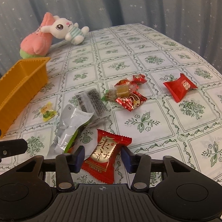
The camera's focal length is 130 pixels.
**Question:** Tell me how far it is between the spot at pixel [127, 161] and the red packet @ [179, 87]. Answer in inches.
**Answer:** around 7.0 inches

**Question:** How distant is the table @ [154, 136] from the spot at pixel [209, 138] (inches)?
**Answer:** around 3.8 inches

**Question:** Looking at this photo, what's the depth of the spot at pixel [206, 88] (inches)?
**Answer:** around 8.6 inches

